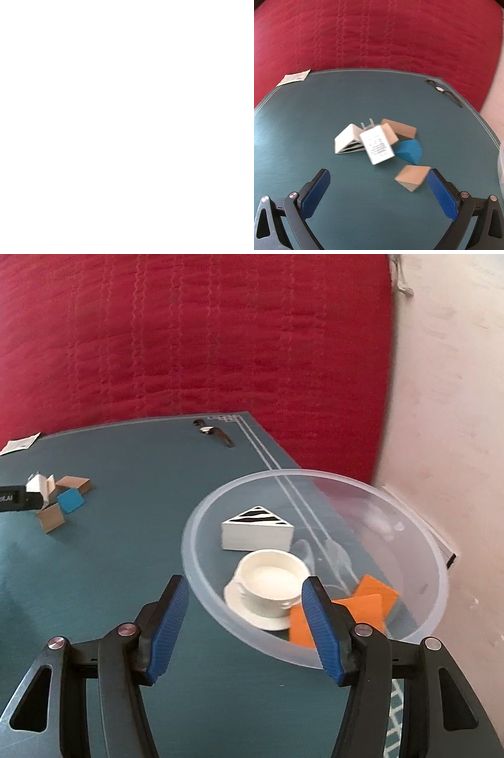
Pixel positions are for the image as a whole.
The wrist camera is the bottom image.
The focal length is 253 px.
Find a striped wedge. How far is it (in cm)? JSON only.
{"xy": [257, 530], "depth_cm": 21.0}
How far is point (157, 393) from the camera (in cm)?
59.7
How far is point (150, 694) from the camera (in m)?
0.116
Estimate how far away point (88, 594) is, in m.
0.171
